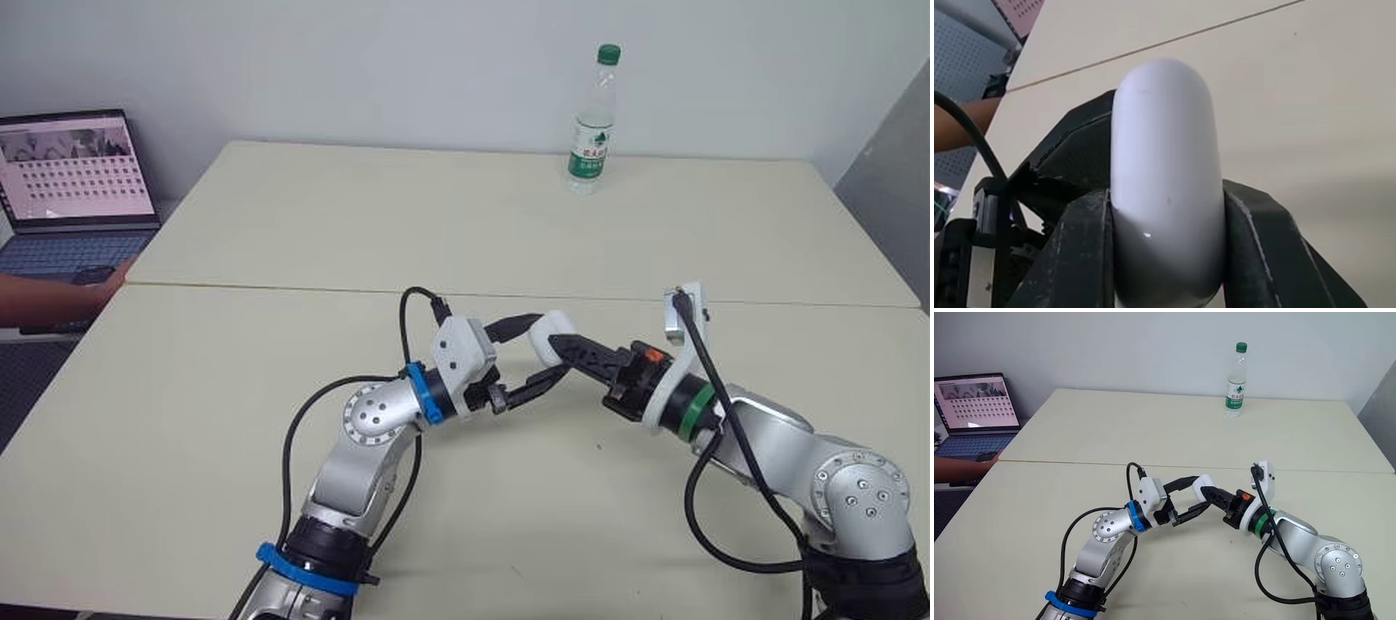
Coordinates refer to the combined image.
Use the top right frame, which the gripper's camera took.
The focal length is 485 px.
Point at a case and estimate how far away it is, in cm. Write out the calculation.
Location: (1166, 181)
Edges: (1111, 195), (1222, 188)
Size in pixels = sqrt((1222 - 1111)**2 + (195 - 188)**2) = 111 px
Physical size ~ 1.9 cm
Distance from the camera = focal length * physical size / size in pixels = 485 * 1.9 / 111 = 8.3 cm
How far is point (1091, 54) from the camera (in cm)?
51.8
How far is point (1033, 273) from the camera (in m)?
0.072
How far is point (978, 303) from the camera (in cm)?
14.9
